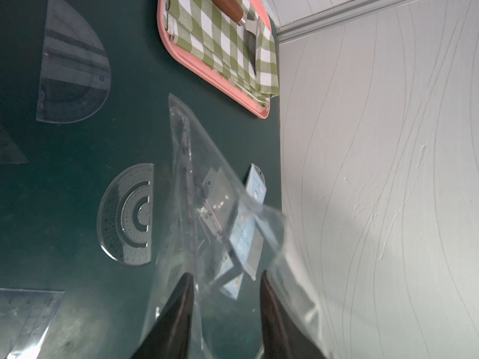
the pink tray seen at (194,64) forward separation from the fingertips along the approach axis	237 mm
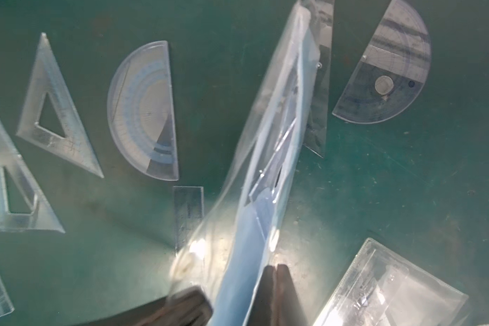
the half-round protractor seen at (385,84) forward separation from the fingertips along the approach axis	114 mm
